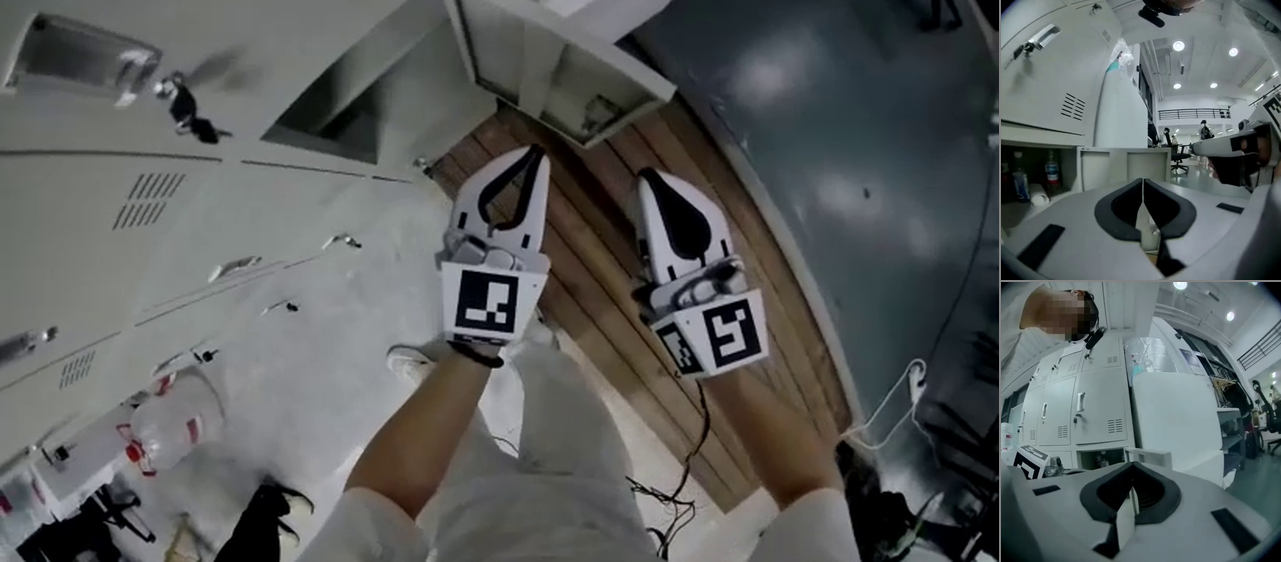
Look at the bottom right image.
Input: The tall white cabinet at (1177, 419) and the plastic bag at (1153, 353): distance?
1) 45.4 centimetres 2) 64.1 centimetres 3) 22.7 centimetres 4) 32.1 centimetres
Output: 2
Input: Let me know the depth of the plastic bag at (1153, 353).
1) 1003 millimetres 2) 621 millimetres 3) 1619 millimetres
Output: 2
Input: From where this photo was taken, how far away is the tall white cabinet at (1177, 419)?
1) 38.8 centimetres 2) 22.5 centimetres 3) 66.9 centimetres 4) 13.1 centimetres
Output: 1
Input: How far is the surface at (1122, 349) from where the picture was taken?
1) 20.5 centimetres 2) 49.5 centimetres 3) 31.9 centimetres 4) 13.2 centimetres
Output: 2
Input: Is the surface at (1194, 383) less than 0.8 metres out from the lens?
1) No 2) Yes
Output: 2
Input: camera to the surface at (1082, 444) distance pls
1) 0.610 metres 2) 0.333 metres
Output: 2
